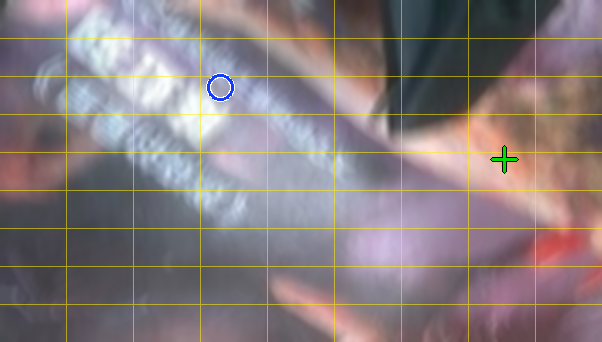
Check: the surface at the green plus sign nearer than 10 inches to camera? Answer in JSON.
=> {"result": true}
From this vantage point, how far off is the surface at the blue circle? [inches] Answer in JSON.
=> {"result_in": 4.3}
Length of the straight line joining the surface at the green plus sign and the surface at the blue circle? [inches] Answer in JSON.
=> {"result_in": 1.9}
